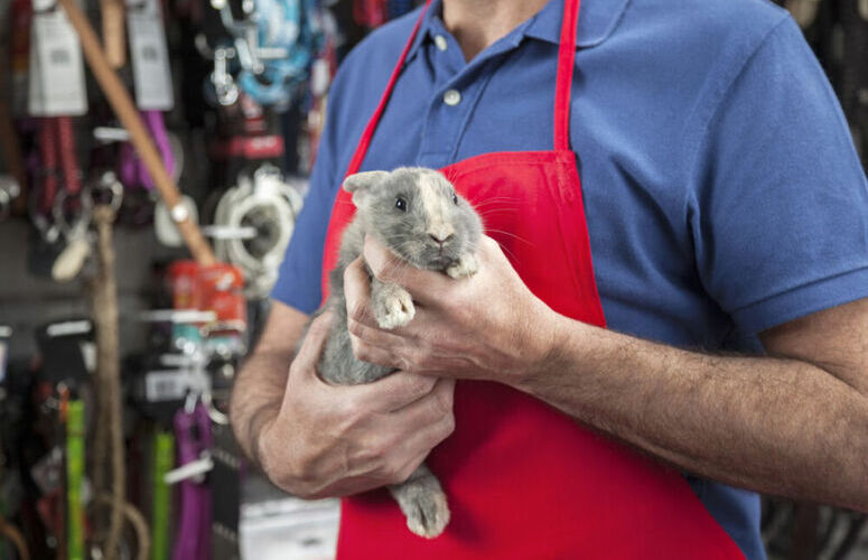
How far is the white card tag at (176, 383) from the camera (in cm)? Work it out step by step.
Endpoints: (144, 387), (209, 381)
Real span ≈ 22.1 cm
Span in pixels = sqrt((209 - 144)^2 + (387 - 381)^2) = 65 px
Focal length ≈ 820 px
Distance from the camera = focal length * real span / span in pixels = 820 * 22.1 / 65 = 278.8 cm
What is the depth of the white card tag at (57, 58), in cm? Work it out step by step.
Endpoints: (56, 0), (56, 117)
Real span ≈ 36.0 cm
Span in pixels = 117 - 0 = 117 px
Distance from the camera = focal length * real span / span in pixels = 820 * 36.0 / 117 = 252.3 cm
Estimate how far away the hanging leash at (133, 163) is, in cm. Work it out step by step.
Endpoints: (148, 110), (148, 191)
Real span ≈ 27.3 cm
Span in pixels = 191 - 110 = 81 px
Distance from the camera = focal length * real span / span in pixels = 820 * 27.3 / 81 = 276.4 cm
